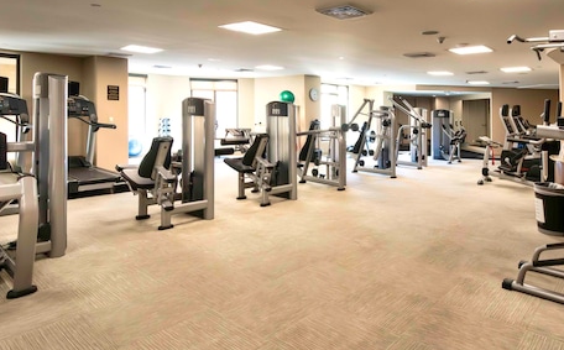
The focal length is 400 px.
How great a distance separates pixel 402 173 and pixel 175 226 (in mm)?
5844

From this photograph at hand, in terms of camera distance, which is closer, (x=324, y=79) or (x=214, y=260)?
(x=214, y=260)

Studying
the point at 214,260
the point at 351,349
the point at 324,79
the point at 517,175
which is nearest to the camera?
the point at 351,349

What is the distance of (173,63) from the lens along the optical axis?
9.17 meters

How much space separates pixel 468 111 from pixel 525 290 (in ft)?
45.3

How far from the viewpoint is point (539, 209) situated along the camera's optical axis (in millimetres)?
4109

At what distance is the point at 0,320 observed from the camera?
2.61 meters

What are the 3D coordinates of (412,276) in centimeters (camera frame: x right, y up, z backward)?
(103, -80, -304)

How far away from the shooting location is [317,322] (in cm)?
241

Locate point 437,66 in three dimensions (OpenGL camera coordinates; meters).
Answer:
(3.41, 2.39, -8.33)

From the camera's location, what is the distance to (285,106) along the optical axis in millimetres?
5925

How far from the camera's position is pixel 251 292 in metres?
2.87

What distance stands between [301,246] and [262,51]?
4.41 m

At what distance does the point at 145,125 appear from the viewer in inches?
446

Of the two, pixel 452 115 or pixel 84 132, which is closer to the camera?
pixel 84 132

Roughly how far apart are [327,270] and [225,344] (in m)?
1.21

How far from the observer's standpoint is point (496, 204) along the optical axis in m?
5.56

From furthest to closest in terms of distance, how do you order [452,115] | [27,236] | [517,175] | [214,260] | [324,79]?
[452,115]
[324,79]
[517,175]
[214,260]
[27,236]

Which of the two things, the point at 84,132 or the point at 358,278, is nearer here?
the point at 358,278

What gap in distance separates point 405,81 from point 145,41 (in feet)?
25.9

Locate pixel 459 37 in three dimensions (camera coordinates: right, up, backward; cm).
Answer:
(254, 197, -540)

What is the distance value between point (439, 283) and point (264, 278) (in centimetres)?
134

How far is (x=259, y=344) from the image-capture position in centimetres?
221
